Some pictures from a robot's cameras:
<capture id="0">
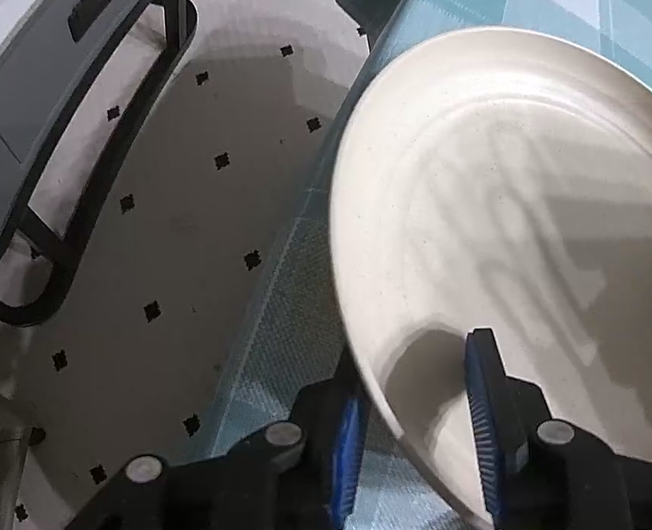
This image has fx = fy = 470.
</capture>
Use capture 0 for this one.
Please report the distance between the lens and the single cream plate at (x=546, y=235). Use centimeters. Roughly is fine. The z-distance from the camera to the single cream plate at (x=546, y=235) is 15 centimeters.
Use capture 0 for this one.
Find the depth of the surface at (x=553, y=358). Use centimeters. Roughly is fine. Relative to the camera, the surface at (x=553, y=358) sits at a depth of 14 centimeters.
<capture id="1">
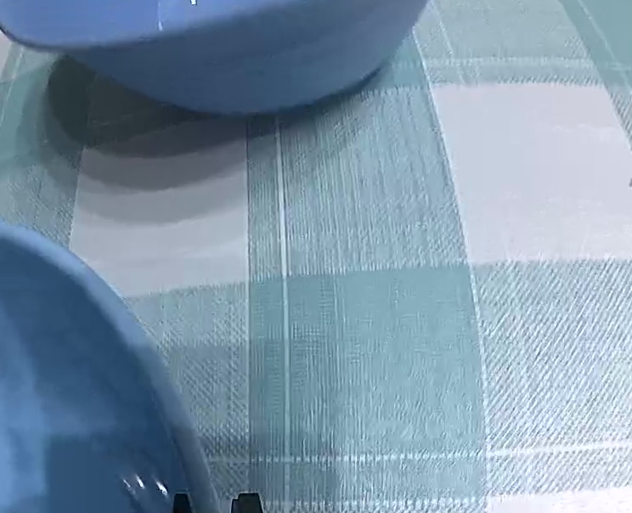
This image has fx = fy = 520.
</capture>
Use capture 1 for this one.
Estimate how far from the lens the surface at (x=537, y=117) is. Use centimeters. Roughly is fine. From the lens, the surface at (x=537, y=117) is about 18 centimeters away.
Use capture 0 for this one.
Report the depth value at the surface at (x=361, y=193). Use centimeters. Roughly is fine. The depth of the surface at (x=361, y=193) is 13 centimeters.
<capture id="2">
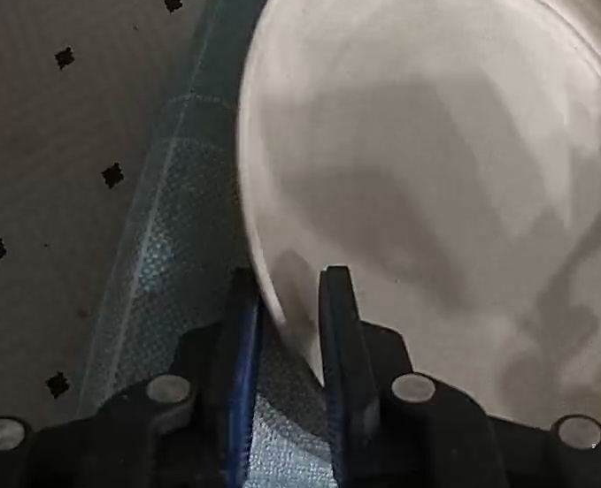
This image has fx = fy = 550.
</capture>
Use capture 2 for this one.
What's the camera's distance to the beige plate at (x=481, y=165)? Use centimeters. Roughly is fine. The camera depth at the beige plate at (x=481, y=165) is 16 centimeters.
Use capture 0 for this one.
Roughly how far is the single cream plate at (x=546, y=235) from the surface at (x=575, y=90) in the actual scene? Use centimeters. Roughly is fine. The segment joining the single cream plate at (x=546, y=235) and the surface at (x=575, y=90) has a length of 7 centimeters.
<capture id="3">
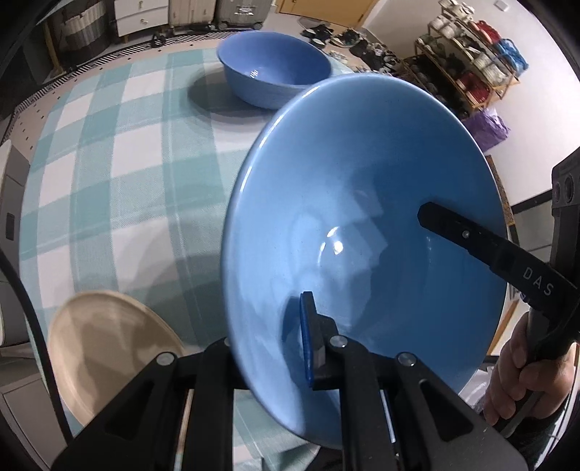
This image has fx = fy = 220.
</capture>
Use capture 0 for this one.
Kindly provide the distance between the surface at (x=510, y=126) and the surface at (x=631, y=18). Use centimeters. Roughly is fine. As the crow flies, the surface at (x=510, y=126) to the surface at (x=631, y=18) is 25 centimeters.
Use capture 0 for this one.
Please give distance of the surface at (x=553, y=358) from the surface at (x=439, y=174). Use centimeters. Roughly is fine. Going straight from the surface at (x=553, y=358) to the surface at (x=439, y=174) covers 7 centimeters.
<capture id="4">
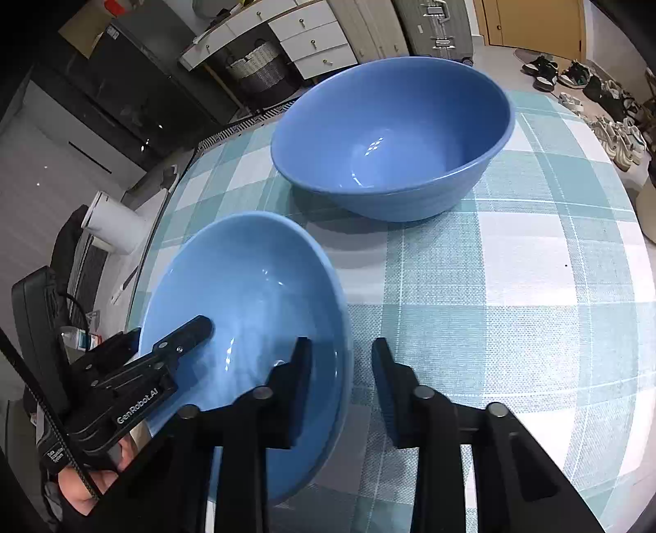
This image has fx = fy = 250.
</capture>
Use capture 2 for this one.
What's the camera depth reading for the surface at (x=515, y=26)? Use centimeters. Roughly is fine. Looking through the camera, the surface at (x=515, y=26) is about 18 centimeters away.
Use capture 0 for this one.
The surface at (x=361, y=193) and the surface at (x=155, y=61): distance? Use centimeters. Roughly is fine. As the crow flies, the surface at (x=361, y=193) to the surface at (x=155, y=61) is 66 centimeters.
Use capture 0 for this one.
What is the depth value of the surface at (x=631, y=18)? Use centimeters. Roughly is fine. Relative to the camera, the surface at (x=631, y=18) sits at a depth of 27 centimeters.
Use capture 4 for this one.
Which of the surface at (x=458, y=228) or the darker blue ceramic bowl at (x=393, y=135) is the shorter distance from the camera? Comparing how far the surface at (x=458, y=228) and the darker blue ceramic bowl at (x=393, y=135) are from the camera, the nearer is the surface at (x=458, y=228).
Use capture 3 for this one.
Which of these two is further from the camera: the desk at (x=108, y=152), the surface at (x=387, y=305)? Between the desk at (x=108, y=152) and the surface at (x=387, y=305), the one lying at greater depth is the desk at (x=108, y=152).
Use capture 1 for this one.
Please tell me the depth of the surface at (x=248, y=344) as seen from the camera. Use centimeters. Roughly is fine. Looking through the camera, the surface at (x=248, y=344) is about 17 centimeters away.
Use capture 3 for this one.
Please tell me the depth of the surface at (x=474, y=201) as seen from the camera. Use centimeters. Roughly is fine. The surface at (x=474, y=201) has a depth from the camera of 11 centimeters.
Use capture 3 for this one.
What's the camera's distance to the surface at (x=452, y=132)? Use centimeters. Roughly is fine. The camera is separated from the surface at (x=452, y=132) by 10 centimeters.
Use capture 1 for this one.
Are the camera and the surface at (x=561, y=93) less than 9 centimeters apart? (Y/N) N
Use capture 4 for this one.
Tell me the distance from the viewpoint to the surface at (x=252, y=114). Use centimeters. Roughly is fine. The surface at (x=252, y=114) sits 136 centimeters from the camera.
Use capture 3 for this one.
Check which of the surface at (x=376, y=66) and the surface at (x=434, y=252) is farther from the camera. Between the surface at (x=434, y=252) and the surface at (x=376, y=66), the one that lies farther from the camera is the surface at (x=376, y=66).
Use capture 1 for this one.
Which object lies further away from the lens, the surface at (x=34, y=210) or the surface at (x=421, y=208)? Of the surface at (x=34, y=210) and the surface at (x=421, y=208), the more remote from the camera is the surface at (x=34, y=210).
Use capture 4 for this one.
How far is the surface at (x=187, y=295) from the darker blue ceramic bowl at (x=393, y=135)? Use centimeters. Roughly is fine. Taking depth into account, the surface at (x=187, y=295) and the darker blue ceramic bowl at (x=393, y=135) are 22 centimeters apart.
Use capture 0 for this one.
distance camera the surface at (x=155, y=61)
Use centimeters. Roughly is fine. The camera sees the surface at (x=155, y=61) at a depth of 65 centimeters.
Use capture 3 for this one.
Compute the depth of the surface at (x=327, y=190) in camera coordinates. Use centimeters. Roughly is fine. The range from the camera to the surface at (x=327, y=190) is 13 centimeters.
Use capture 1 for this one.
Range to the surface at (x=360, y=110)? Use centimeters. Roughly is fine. Looking through the camera, the surface at (x=360, y=110) is about 20 centimeters away.
